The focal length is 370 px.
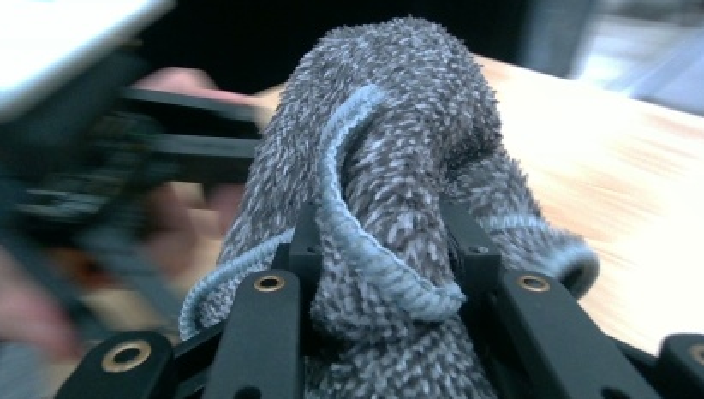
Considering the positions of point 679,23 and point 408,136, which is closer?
point 408,136

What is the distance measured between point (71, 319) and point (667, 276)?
12.80 inches

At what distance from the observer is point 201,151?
143 mm

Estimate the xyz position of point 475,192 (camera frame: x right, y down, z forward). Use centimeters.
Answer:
(3.4, -0.2, 10.3)

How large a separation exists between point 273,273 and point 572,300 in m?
0.055

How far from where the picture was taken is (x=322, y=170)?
0.082m

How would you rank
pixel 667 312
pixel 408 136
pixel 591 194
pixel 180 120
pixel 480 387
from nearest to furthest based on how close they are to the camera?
pixel 480 387 → pixel 408 136 → pixel 180 120 → pixel 667 312 → pixel 591 194

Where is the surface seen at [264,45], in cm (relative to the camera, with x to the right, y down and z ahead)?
(-21.7, -38.3, 92.2)

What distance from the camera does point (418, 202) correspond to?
74 mm

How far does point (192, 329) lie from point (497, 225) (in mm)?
82

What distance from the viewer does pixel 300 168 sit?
0.095 meters

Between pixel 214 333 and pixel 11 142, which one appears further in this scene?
pixel 11 142

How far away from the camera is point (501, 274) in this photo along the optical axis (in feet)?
0.239

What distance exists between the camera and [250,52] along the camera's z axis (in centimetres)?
89.6

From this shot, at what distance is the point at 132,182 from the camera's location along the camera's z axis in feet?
0.442

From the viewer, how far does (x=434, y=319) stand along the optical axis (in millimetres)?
65

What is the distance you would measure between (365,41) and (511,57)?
1397mm

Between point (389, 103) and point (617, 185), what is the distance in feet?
1.049

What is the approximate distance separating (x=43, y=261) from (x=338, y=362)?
10.3cm

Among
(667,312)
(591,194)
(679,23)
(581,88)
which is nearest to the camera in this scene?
(667,312)

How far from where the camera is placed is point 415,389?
0.060 metres

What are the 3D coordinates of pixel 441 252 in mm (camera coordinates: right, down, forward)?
(17, 10, 70)

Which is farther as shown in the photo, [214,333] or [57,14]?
[57,14]
